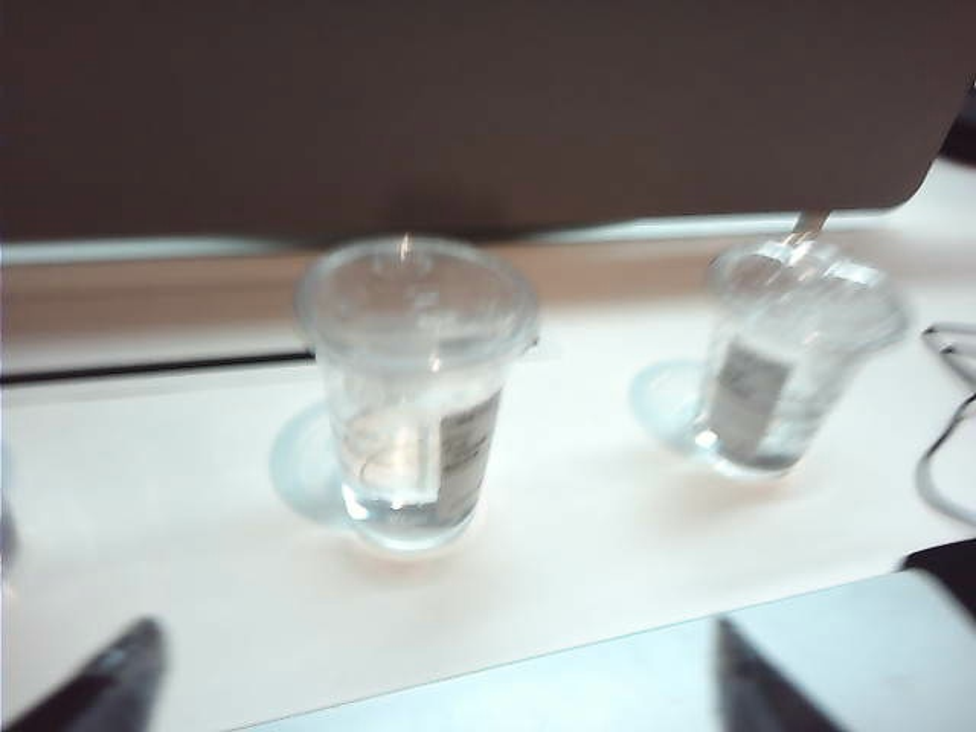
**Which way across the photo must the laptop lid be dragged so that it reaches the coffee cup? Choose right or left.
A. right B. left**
B.

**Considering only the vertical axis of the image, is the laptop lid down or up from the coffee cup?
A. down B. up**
A.

